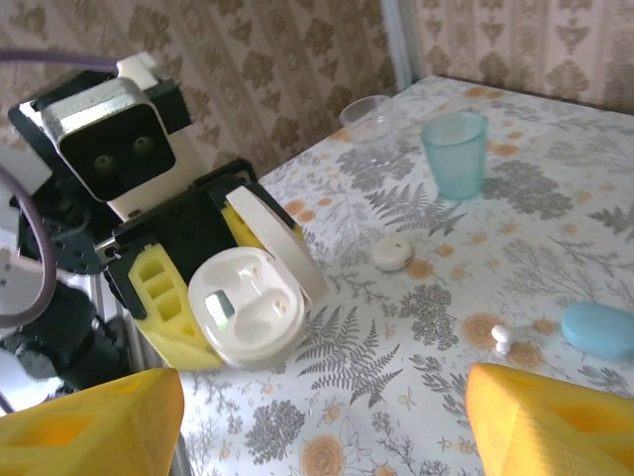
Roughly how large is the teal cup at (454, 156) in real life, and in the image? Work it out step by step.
Physical span ~ 11.1 cm
Edges: (454, 113), (454, 199)
Span in pixels = 199 - 113 = 86 px
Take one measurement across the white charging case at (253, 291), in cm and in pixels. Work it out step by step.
Physical span ~ 5.5 cm
Edges: (221, 358), (286, 224)
Span in pixels = sqrt((286 - 221)**2 + (358 - 224)**2) = 149 px
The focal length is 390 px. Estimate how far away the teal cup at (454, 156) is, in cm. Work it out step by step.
Depth = focal length * physical span / span in pixels = 390 * 11.1 / 86 = 50.3 cm
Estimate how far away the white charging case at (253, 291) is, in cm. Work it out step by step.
Depth = focal length * physical span / span in pixels = 390 * 5.5 / 149 = 14.4 cm
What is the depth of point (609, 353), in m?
0.313
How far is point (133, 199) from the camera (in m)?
0.202
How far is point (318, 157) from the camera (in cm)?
73.5
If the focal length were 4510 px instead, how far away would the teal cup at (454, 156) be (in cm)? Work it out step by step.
Depth = focal length * physical span / span in pixels = 4510 * 11.1 / 86 = 582.1 cm
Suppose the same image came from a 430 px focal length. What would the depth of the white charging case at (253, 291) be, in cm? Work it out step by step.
Depth = focal length * physical span / span in pixels = 430 * 5.5 / 149 = 15.9 cm
